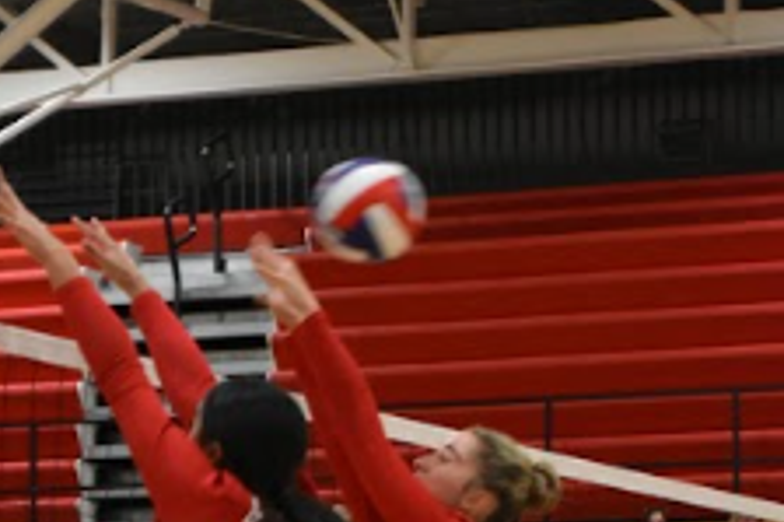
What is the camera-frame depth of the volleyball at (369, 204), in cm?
629.7
